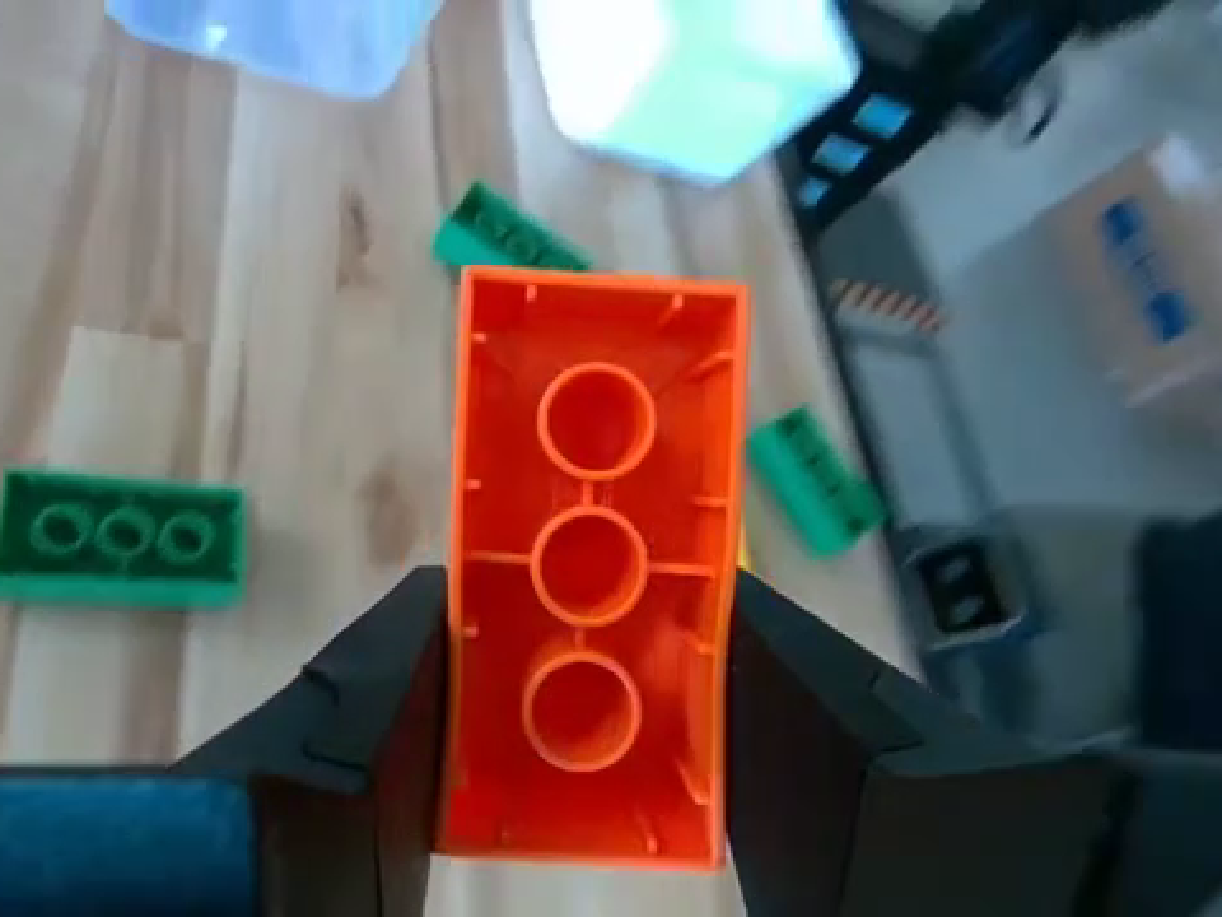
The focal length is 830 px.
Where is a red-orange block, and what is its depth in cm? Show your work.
Pixel: (602, 355)
Endpoints: (580, 859), (605, 276)
Apparent size = √((605 - 580)² + (859 - 276)²) = 584 px
Real size ≈ 6.7 cm
Depth = focal length · real size / apparent size = 830 · 6.7 / 584 = 9.5 cm
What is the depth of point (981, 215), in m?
2.544
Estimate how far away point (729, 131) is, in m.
0.423
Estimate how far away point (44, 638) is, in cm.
22.7
